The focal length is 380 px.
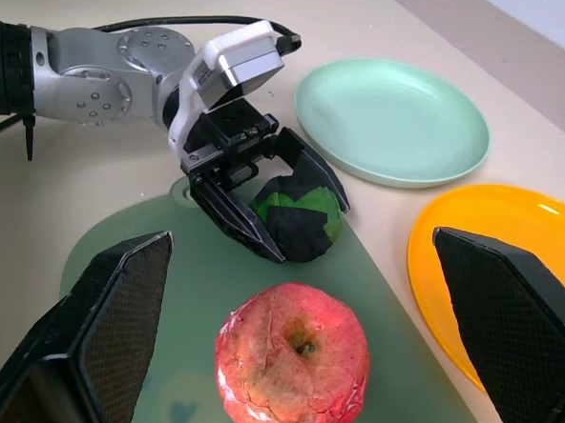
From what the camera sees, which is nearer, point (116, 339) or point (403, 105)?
point (116, 339)

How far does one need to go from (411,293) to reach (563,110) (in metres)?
0.349

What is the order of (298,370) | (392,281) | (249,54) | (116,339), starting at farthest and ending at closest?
1. (392,281)
2. (249,54)
3. (298,370)
4. (116,339)

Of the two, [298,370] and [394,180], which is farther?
[394,180]

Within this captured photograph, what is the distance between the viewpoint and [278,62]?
0.700 ft

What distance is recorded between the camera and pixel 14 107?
0.234 metres

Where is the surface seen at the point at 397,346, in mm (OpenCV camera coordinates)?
(73, 86, 242)

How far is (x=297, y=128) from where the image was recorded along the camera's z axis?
14.56 inches

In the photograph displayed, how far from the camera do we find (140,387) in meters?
0.076

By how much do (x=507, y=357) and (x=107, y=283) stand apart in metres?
0.075

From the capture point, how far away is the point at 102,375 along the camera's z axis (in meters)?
0.061

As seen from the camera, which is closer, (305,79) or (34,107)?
(34,107)

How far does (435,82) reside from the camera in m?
0.427

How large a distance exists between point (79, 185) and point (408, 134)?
0.305m

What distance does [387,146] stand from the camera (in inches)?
14.43

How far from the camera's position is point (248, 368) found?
6.39 inches

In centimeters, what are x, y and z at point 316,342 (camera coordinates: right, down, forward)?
(1.5, 5.9, 17.1)

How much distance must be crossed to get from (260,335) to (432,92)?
1.195 ft

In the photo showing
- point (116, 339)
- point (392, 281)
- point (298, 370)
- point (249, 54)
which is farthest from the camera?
point (392, 281)

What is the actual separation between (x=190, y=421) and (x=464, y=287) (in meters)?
0.174

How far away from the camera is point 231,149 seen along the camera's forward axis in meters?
0.240

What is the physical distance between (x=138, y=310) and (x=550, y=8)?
2.413 ft

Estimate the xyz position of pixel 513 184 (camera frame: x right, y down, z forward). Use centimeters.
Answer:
(21.5, -2.5, 35.7)
